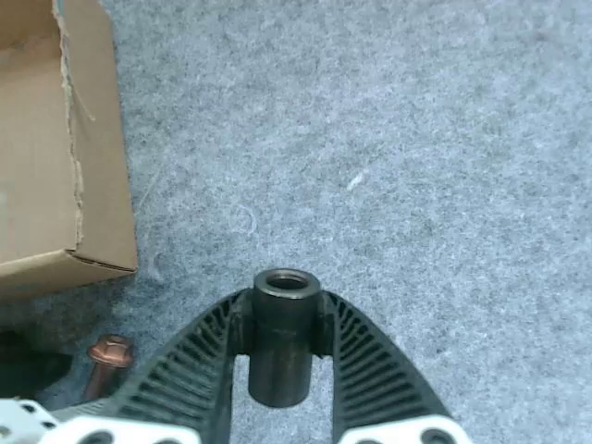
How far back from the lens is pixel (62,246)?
21.2 cm
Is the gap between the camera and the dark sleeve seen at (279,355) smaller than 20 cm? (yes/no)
yes
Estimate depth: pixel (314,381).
18.9 cm
